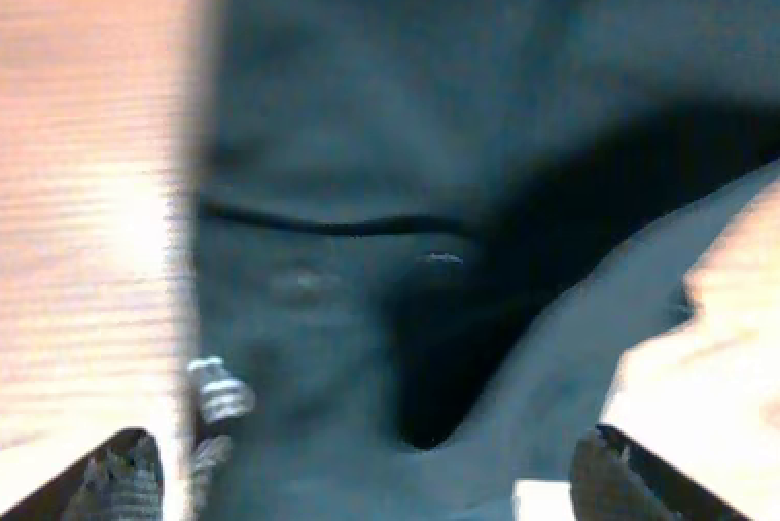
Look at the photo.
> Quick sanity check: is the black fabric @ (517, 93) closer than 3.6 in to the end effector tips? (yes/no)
No
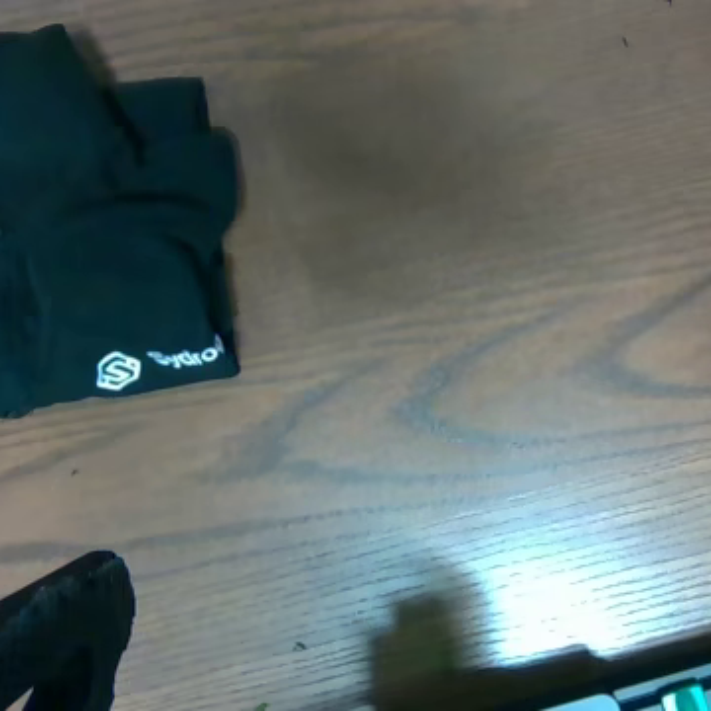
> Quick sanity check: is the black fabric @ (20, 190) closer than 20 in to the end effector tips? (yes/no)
Yes
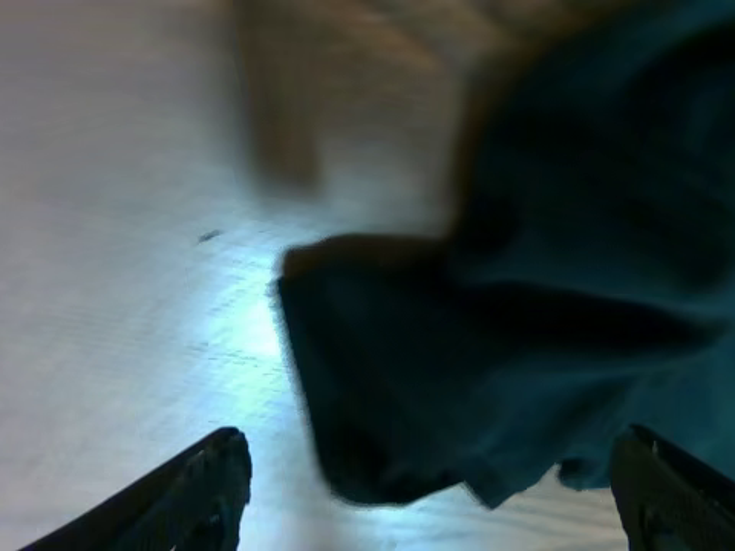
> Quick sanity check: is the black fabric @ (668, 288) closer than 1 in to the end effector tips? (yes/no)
No
